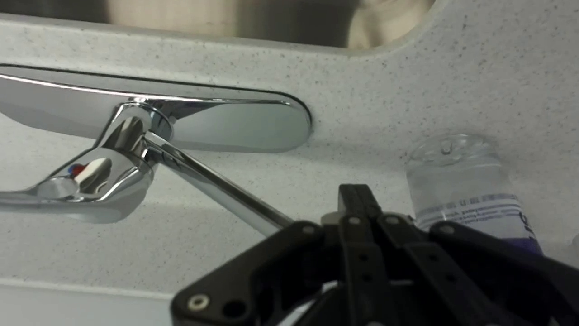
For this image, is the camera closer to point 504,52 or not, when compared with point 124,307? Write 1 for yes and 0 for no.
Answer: 1
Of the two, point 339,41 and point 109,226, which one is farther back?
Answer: point 109,226
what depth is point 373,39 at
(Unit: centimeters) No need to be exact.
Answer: 23
